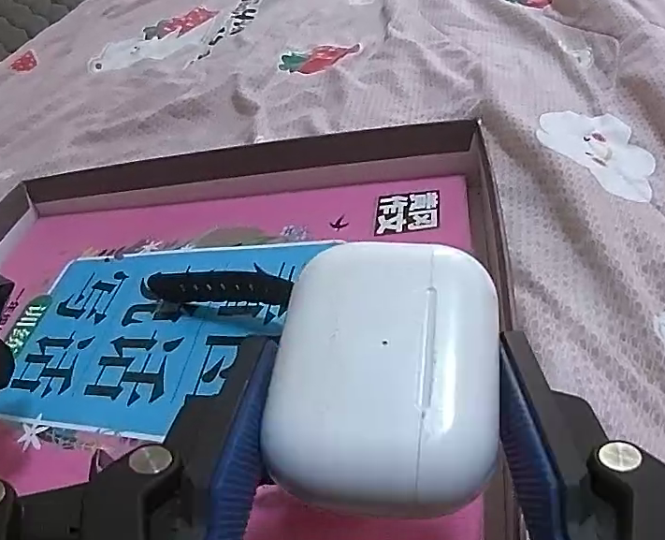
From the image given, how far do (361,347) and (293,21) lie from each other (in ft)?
1.769

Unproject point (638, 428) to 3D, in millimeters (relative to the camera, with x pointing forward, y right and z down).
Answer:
(163, 97, 54)

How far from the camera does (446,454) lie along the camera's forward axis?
9.2cm

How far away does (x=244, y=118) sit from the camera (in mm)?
423

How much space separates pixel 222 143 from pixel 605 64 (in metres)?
0.291

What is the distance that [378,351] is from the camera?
102 mm

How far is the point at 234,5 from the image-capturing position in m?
0.664

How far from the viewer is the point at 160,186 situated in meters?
0.333

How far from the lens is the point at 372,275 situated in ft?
0.368

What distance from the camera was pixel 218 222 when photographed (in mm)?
311

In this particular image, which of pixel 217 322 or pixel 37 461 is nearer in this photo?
pixel 37 461

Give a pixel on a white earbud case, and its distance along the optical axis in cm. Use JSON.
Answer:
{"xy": [382, 377], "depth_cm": 9.9}

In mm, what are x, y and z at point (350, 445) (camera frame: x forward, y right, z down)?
(94, 3, 30)

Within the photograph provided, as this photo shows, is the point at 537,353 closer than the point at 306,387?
No

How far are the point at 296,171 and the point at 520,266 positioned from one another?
13.7 cm

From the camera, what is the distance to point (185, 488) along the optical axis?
77 mm

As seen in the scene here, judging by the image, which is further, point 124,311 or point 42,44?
point 42,44

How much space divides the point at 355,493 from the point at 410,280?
4.2 cm
